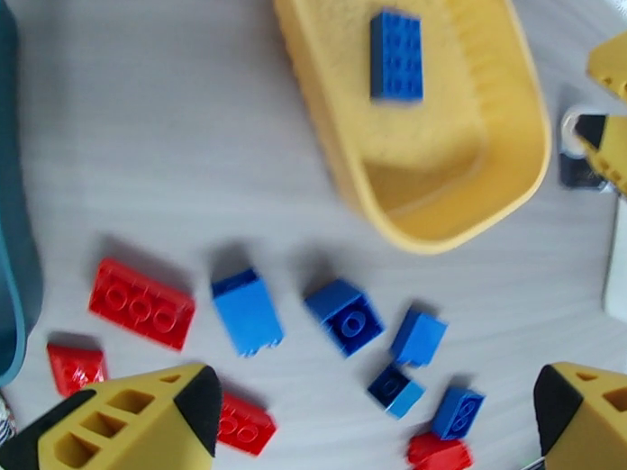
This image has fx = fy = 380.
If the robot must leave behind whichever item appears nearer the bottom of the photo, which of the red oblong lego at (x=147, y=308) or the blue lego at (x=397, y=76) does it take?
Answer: the blue lego
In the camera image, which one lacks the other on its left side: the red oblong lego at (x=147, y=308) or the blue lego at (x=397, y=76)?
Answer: the red oblong lego
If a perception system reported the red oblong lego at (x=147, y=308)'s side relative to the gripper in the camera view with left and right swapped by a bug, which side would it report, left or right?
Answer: right
